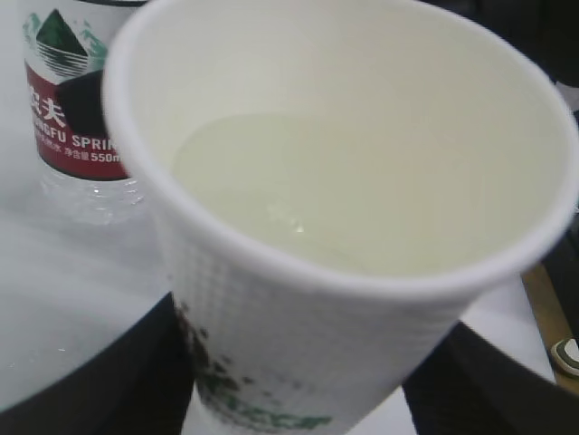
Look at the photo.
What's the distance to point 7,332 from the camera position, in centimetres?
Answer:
20.2 centimetres
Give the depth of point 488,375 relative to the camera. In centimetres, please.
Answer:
7.7 centimetres
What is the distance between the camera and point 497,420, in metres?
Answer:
0.067 metres
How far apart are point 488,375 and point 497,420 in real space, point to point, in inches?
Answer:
0.4 inches
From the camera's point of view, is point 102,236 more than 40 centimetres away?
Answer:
no
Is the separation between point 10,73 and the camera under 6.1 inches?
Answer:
no
